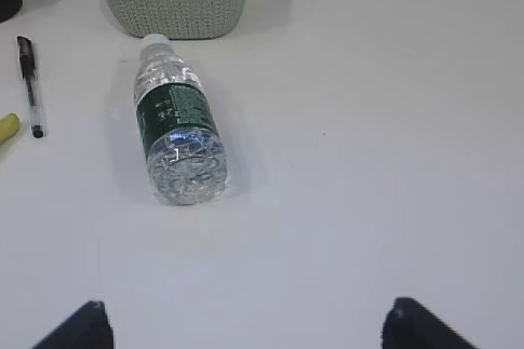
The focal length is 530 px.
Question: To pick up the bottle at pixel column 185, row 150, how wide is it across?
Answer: It measures about 0.056 m.

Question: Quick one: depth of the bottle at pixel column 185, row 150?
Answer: Approximately 0.379 m.

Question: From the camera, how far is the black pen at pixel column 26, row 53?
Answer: Looks like 0.530 m.

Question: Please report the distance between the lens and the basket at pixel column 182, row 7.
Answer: I'd estimate 0.514 m.

